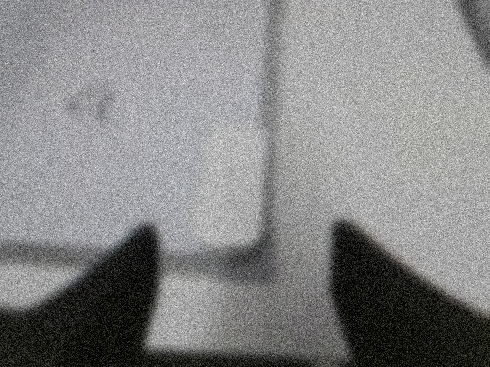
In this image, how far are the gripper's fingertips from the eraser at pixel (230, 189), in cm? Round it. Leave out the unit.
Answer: 23
